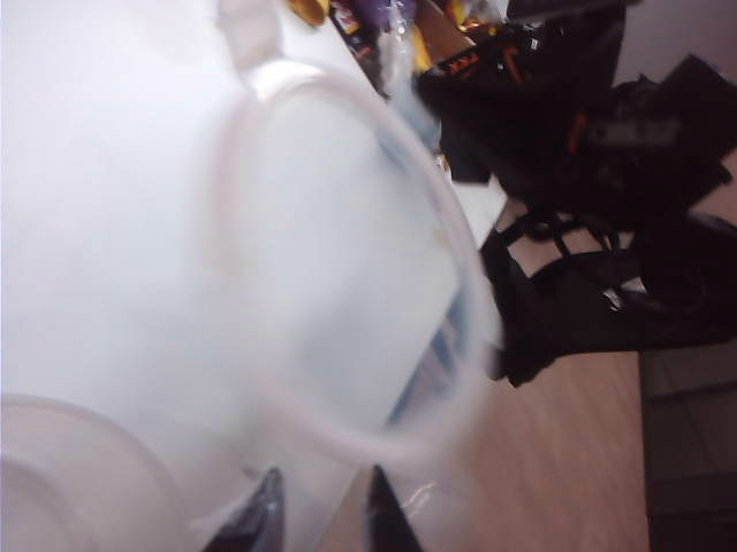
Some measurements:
Operator: Of the two, the point at <418, 228> and the point at <591, 409>, which is closest to the camera?
[A] the point at <591, 409>
[B] the point at <418, 228>
Robot: B
Operator: How far into the scene is the point at <714, 235>, counting from the camera?
[A] 0.318 meters
[B] 0.581 meters
[C] 0.174 meters
Robot: A
Operator: Which one is closer to the lens, the point at <15, 274> or the point at <84, 119>, in this image?
[A] the point at <84, 119>
[B] the point at <15, 274>
Robot: B
Operator: Could you estimate how far the point at <301, 60> is from the camera?
[A] 0.548 meters
[B] 1.112 meters
[C] 2.256 meters
Robot: A
Operator: How long would a straight line from the point at <703, 461> to the point at <591, 409> be?
[A] 1.324 meters
[B] 0.867 meters
[C] 0.567 meters
Robot: B
Operator: Could you estimate how far the point at <703, 461> is from the camera?
[A] 1.702 meters
[B] 0.841 meters
[C] 3.443 meters
Robot: C
Operator: If I drew a straight line from the point at <15, 274> to the point at <301, 60>, how long would it be?
[A] 0.376 meters
[B] 1.474 meters
[C] 0.744 meters
[D] 0.190 meters
Robot: A
